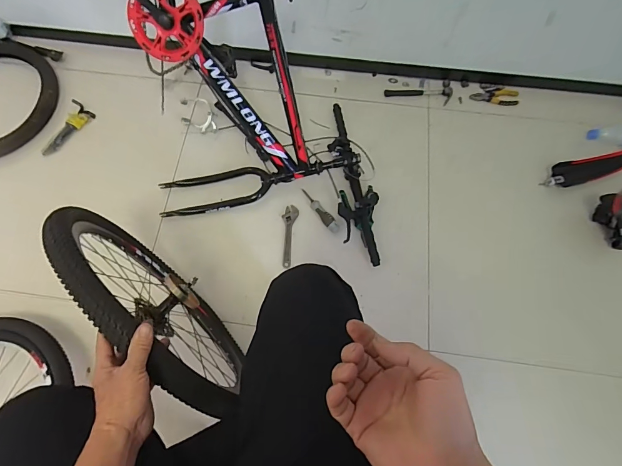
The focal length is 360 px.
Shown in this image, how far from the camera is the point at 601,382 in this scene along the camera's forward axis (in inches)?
48.46

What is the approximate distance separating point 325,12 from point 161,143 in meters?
0.632

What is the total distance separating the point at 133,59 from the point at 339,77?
0.718m

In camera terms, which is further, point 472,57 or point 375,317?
point 472,57

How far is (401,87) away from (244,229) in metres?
0.707

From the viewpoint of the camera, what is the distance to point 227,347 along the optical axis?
0.869 m

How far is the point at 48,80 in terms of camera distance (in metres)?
1.148

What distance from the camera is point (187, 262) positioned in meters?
1.015

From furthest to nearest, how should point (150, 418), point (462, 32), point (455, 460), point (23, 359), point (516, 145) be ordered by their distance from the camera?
point (516, 145) → point (462, 32) → point (23, 359) → point (150, 418) → point (455, 460)

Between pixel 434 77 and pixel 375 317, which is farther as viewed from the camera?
pixel 434 77

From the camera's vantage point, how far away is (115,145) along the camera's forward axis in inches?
44.09

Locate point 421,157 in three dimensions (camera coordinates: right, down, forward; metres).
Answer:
(0.330, -0.229, 1.115)

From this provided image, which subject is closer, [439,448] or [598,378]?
[439,448]

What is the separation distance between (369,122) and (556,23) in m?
0.536

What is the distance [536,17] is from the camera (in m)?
1.000

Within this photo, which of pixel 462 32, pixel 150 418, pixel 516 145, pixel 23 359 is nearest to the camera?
pixel 150 418

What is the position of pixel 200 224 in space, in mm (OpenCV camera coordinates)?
(-326, -24, 1039)

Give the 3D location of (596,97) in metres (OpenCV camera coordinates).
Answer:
(0.871, -0.415, 1.167)

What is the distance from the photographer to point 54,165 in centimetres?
109.9

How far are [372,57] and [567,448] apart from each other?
1.436 metres

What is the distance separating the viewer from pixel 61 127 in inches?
44.13

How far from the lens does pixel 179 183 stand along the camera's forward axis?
3.568 feet

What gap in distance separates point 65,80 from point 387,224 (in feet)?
3.784
